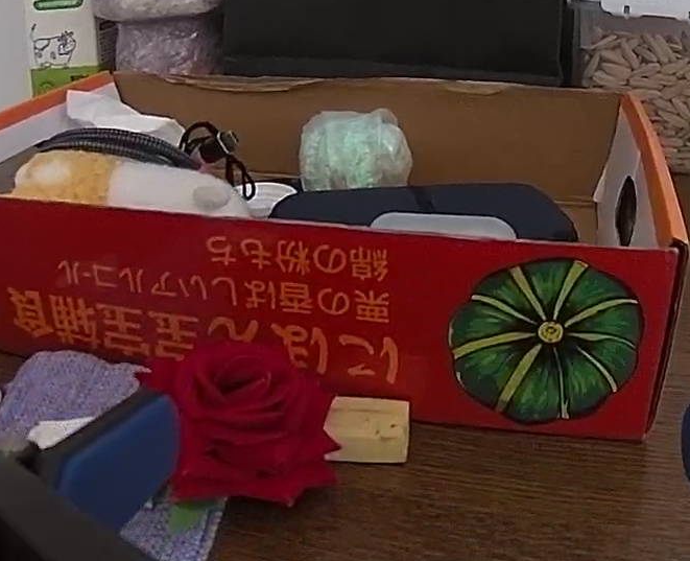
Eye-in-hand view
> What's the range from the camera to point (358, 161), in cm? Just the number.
39.6
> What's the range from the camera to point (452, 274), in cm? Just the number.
23.0
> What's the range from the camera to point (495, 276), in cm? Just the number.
22.6
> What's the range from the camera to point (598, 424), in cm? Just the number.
24.2
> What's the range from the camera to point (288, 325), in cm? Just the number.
25.4
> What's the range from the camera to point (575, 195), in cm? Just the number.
43.8
